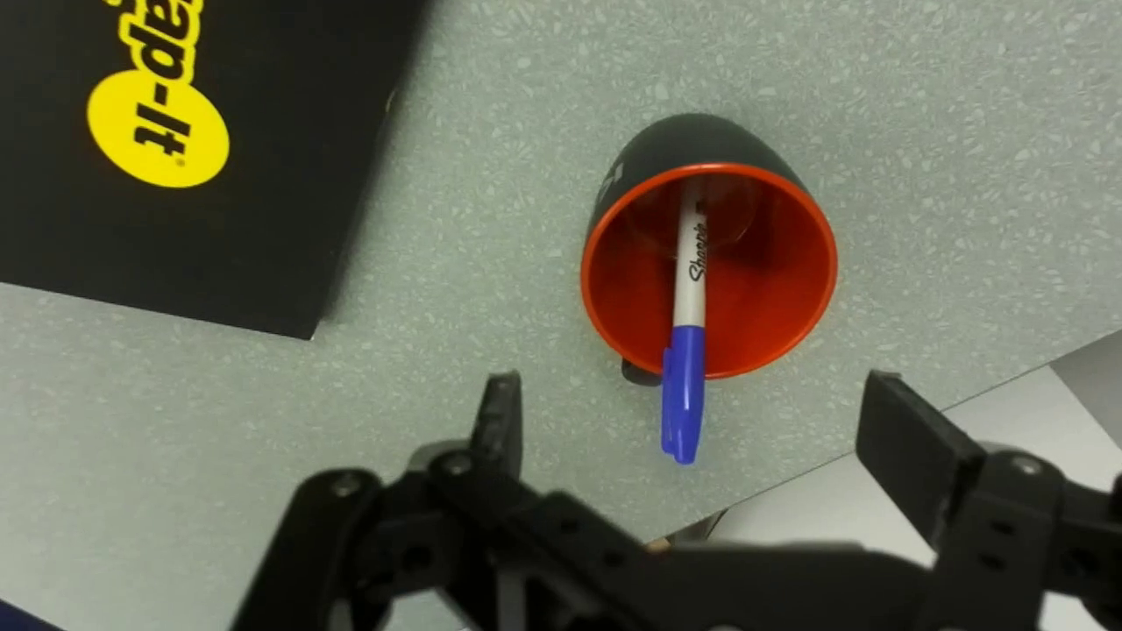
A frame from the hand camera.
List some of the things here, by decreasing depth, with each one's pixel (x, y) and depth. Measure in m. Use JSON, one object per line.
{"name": "black box", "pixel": [209, 159], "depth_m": 0.272}
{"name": "black and orange mug", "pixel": [771, 271], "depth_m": 0.269}
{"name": "blue sharpie marker", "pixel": [684, 372], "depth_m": 0.240}

